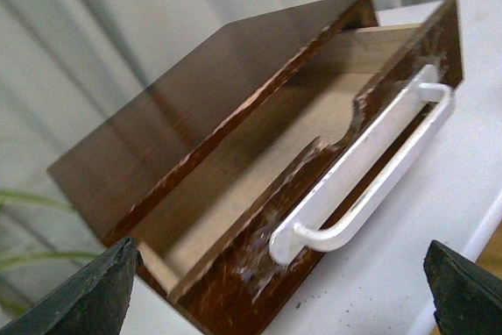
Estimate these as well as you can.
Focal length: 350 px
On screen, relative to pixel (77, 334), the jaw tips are higher.
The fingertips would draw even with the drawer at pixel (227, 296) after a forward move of 7 cm.
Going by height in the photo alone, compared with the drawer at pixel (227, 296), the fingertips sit higher.
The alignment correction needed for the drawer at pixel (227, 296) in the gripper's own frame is 2 cm to the left and 9 cm down.
